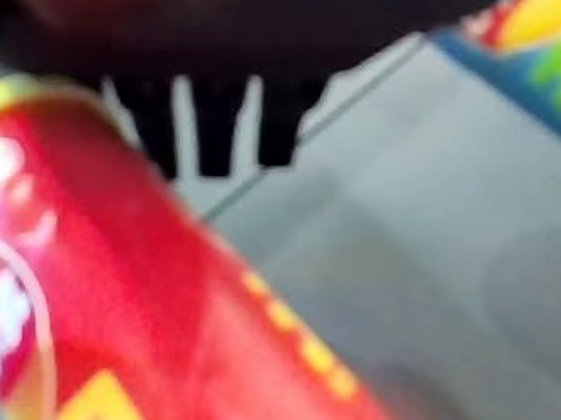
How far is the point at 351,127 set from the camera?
273mm

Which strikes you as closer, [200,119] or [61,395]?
[61,395]

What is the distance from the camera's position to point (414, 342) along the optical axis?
0.778 feet

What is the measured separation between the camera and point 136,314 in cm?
7.2

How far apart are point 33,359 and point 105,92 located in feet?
0.178

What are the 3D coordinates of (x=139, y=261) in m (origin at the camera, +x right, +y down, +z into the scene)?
(-0.021, 0.008, 0.076)

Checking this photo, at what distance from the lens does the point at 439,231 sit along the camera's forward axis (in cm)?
25.3

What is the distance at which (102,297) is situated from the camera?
0.074 meters

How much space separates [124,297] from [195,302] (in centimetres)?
1.1

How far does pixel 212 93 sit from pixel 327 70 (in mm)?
41

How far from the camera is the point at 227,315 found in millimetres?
73

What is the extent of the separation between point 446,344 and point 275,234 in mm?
89

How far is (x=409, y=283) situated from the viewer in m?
0.246

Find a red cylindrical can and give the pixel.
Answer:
(180,400)

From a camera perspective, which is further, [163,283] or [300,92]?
[300,92]

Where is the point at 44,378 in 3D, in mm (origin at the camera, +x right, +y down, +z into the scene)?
(-35, 25, 74)

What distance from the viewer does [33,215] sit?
0.258 ft

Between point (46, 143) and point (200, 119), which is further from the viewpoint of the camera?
point (200, 119)
